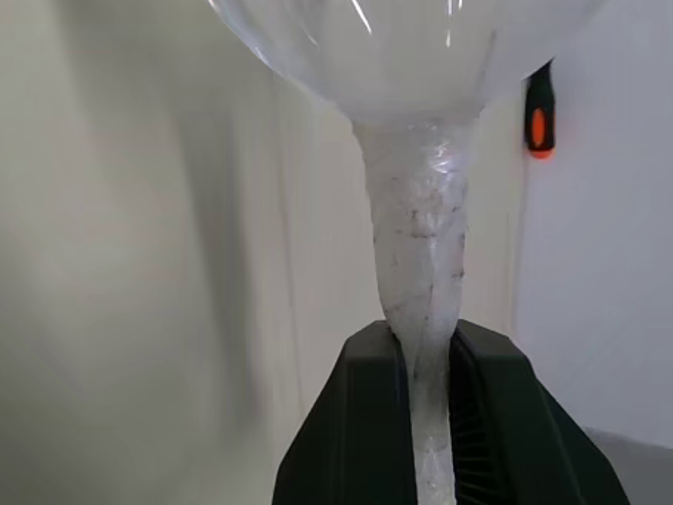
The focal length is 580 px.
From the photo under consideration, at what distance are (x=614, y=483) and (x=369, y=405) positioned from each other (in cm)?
2.9

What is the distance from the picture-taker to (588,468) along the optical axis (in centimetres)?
6.2

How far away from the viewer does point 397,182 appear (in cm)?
7.9

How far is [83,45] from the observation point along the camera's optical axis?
0.12 metres

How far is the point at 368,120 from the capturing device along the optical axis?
8.4 centimetres

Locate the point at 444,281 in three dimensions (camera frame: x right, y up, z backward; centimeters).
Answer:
(1.6, -0.4, -8.3)

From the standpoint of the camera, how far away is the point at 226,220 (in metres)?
0.15

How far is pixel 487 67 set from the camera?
8.3 cm

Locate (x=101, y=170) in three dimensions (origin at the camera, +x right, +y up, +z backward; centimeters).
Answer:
(-4.7, 1.6, -12.0)

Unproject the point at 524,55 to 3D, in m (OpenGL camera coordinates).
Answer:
(0.028, 0.029, -0.086)

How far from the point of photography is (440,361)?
8.6 centimetres

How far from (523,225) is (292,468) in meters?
0.55

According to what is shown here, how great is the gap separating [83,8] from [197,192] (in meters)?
0.04

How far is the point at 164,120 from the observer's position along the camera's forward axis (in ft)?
0.43

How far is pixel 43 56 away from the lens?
109 mm
